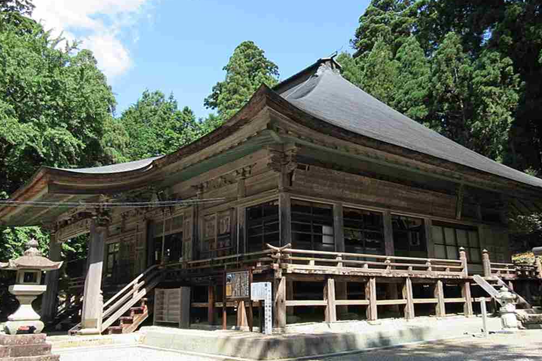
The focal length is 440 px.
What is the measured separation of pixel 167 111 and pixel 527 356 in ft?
115

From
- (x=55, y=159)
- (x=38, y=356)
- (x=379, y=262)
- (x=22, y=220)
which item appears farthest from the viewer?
(x=55, y=159)

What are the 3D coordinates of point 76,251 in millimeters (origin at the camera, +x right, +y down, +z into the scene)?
(-10418, 3830, 24018)

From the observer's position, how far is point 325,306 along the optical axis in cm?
956

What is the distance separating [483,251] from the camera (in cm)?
1319

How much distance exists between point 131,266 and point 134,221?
5.50 ft

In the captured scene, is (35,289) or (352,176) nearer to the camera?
(35,289)

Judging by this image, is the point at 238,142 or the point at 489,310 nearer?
the point at 238,142

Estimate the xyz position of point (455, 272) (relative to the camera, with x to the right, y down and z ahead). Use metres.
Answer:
(5.22, 2.59, 12.34)

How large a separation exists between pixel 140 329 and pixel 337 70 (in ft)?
46.3

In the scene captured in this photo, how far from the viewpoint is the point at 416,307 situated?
1340 centimetres

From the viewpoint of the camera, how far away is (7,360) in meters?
6.96

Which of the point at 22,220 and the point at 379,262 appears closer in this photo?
the point at 379,262

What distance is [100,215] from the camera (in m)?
11.3

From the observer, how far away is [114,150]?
25620 millimetres

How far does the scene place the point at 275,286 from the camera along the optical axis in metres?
8.77

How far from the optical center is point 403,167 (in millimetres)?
11873

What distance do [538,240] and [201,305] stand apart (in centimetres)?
1753

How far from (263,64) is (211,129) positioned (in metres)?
14.1

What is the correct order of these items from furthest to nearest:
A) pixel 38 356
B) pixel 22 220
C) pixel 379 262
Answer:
pixel 22 220
pixel 379 262
pixel 38 356

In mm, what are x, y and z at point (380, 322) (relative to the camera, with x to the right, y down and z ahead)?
(2543, 3286, 10163)

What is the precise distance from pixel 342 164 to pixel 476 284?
20.1 ft

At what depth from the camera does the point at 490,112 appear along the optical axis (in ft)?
76.9
